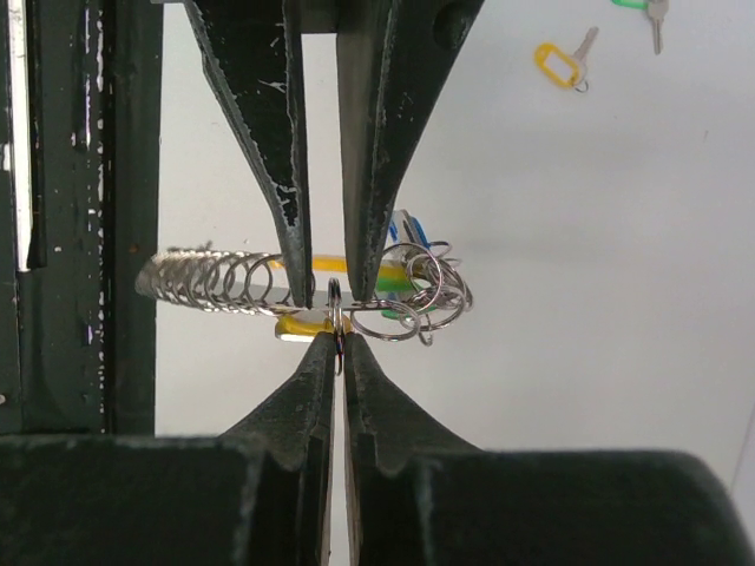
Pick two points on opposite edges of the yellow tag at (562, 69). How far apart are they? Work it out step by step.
Physical size: about 4.9 cm
Edges: (539, 46), (576, 83)
Size in the image = sqrt((576 - 539)^2 + (83 - 46)^2) = 52 px
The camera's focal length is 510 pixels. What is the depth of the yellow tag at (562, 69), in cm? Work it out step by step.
Depth = focal length * physical size / size in the image = 510 * 4.9 / 52 = 48.1 cm
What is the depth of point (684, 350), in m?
0.571
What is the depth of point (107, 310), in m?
0.408
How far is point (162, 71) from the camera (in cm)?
38.0
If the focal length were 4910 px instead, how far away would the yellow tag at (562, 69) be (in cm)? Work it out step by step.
Depth = focal length * physical size / size in the image = 4910 * 4.9 / 52 = 462.7 cm
